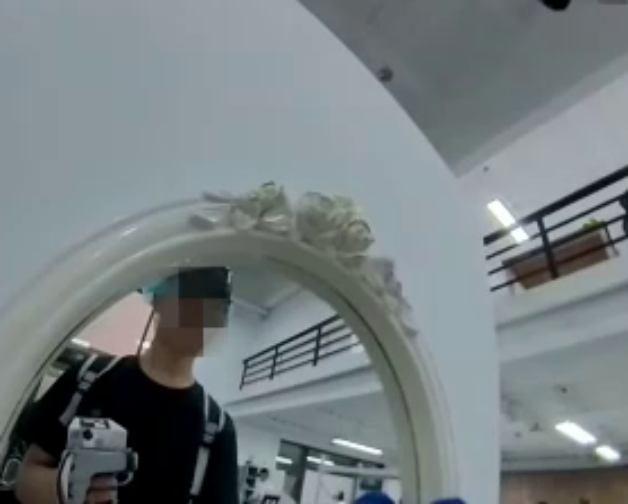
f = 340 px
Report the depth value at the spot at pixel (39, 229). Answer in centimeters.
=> It's roughly 23.8 cm from the lens.
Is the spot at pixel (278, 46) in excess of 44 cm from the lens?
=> Yep
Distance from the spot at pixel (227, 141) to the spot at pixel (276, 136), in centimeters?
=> About 9.3 cm apart.
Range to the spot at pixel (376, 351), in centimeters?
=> 42.8 cm, roughly.
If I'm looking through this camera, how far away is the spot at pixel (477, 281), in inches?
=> Maybe 30.3 in.
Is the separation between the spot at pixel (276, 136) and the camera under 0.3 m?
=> Nope
